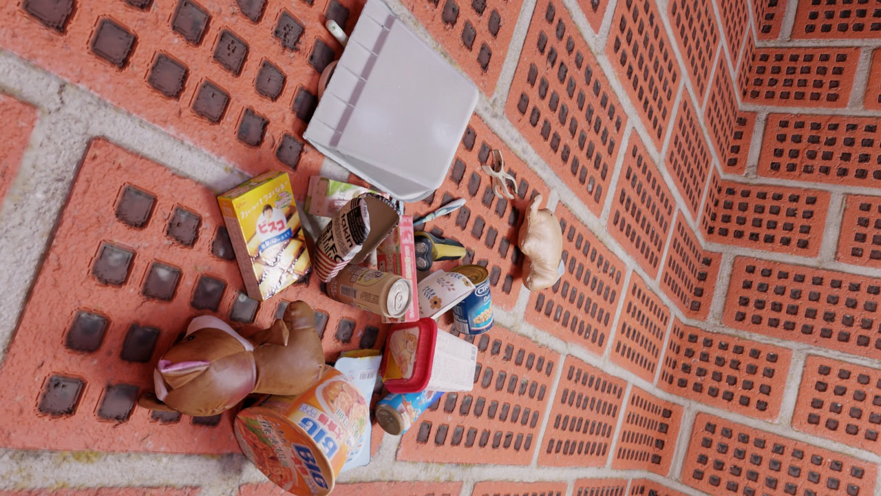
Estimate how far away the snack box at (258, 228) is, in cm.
77.4
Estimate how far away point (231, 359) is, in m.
0.650
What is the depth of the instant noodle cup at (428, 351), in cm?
100.8
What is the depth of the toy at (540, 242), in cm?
133.5
